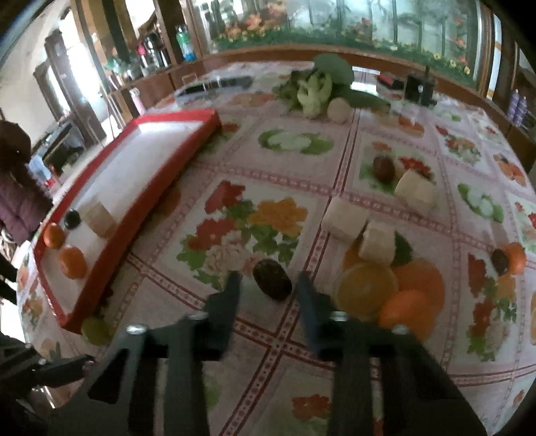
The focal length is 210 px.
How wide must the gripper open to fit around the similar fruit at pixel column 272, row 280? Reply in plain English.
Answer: Approximately 18 mm.
